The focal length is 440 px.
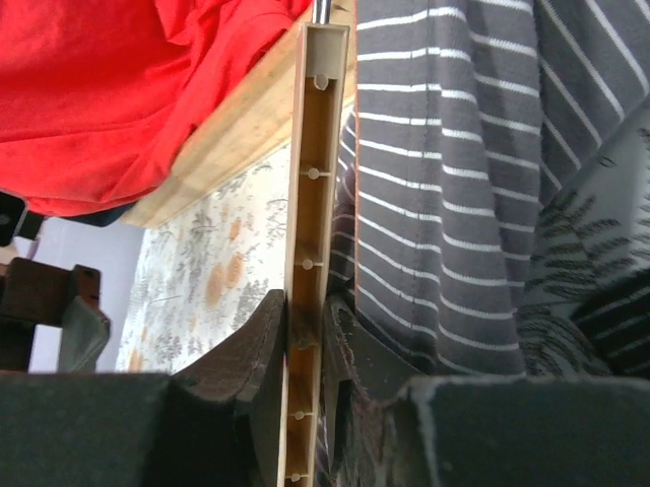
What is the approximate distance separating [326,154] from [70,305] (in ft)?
0.853

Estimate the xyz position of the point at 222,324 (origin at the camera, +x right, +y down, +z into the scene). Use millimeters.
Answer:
(-82, 64, 347)

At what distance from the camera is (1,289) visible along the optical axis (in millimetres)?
303

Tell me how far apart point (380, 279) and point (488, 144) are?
4.2cm

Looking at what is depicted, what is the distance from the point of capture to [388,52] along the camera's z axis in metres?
0.104

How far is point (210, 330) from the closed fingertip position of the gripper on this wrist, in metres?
0.242

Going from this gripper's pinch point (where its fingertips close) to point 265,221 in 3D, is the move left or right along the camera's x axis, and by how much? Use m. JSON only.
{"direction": "left", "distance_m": 0.037}

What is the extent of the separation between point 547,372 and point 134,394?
133 millimetres

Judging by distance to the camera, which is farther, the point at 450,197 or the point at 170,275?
the point at 170,275

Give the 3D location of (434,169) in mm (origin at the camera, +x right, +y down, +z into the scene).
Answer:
(25, -17, 102)

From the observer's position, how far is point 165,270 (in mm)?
540

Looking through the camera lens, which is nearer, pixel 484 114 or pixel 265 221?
pixel 484 114

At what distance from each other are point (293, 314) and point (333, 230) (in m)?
0.028

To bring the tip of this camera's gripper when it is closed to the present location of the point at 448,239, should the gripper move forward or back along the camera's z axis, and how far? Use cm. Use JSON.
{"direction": "back", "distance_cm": 4.8}

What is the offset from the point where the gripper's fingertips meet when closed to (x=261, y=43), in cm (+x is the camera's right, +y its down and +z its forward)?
(-3.5, -15.3, 14.4)

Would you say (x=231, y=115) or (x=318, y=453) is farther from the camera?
(x=231, y=115)

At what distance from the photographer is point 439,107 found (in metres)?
0.098

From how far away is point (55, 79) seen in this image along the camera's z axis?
42.7 centimetres

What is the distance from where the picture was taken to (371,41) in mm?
106

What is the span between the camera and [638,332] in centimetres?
11.5

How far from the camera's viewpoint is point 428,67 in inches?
3.88

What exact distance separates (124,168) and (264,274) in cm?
20.3

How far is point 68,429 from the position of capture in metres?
0.030

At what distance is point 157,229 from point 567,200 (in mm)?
585

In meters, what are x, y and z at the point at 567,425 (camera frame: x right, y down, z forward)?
(0.017, 0.013, 0.032)

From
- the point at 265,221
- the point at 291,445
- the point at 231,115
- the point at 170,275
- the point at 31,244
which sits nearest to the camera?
the point at 291,445

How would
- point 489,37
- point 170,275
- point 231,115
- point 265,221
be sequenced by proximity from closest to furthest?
point 489,37
point 231,115
point 265,221
point 170,275
